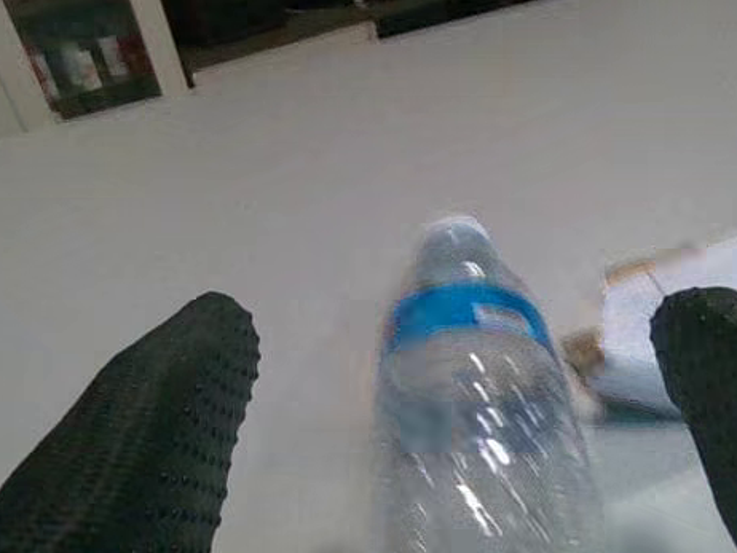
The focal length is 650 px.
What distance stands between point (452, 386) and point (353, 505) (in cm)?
6.6

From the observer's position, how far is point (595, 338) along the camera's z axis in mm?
220

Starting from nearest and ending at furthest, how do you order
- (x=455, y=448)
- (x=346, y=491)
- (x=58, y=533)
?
(x=58, y=533)
(x=455, y=448)
(x=346, y=491)

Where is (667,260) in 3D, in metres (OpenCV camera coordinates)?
(0.111, -0.006, 0.234)

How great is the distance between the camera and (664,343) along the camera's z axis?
100 mm

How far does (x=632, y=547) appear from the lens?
17.2cm

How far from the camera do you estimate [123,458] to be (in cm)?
6.5

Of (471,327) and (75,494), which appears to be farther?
(471,327)

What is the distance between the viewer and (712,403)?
0.281ft

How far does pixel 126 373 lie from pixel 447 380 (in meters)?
0.10

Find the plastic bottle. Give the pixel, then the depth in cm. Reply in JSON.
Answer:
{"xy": [472, 464], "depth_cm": 14.4}

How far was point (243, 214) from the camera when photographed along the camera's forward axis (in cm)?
40.4

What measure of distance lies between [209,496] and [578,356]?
6.61 inches

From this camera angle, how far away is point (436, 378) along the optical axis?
0.538ft

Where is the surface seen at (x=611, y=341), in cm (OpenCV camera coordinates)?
(7.7, 2.1, 20.1)

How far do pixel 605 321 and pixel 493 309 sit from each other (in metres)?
0.05

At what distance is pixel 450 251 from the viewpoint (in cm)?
23.6
